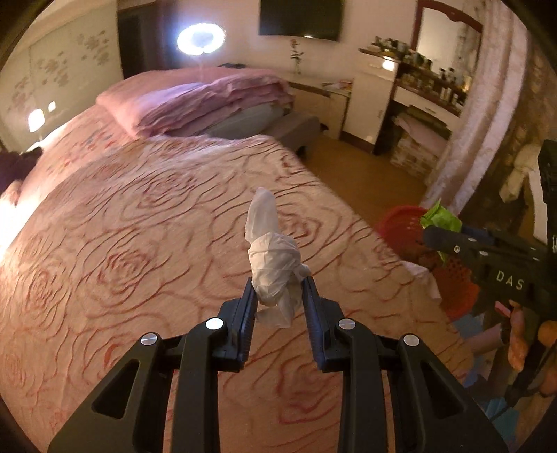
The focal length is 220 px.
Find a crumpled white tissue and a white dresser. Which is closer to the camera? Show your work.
Crumpled white tissue: at (272, 255), depth ≈ 10.5 cm
White dresser: at (376, 90), depth ≈ 111.1 cm
Compare the depths: 10.5 < 111.1
Answer: crumpled white tissue
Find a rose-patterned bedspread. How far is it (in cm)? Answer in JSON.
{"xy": [140, 243], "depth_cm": 18.6}
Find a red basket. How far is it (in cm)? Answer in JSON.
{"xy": [400, 223], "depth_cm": 32.9}
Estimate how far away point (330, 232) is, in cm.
21.5
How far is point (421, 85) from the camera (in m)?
1.014
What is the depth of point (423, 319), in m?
0.157
